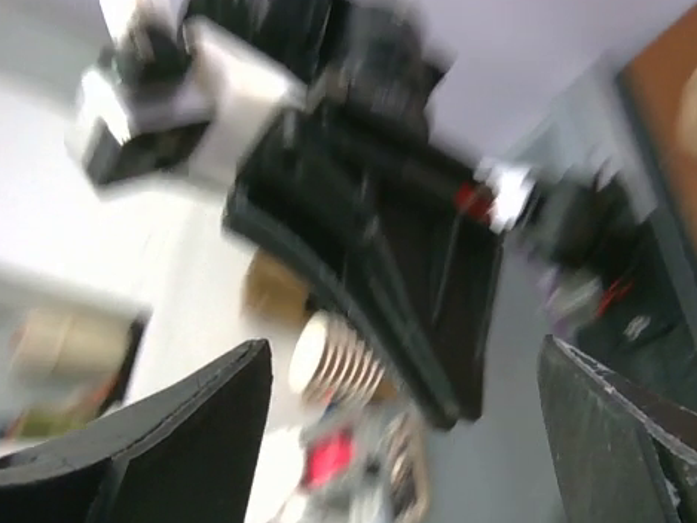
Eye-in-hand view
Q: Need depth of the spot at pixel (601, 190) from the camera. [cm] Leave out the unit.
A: 52.7
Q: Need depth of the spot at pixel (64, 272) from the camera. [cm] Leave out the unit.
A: 225.8
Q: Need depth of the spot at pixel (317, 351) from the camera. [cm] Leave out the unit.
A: 80.5
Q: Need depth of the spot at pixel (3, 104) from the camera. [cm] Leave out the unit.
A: 247.1
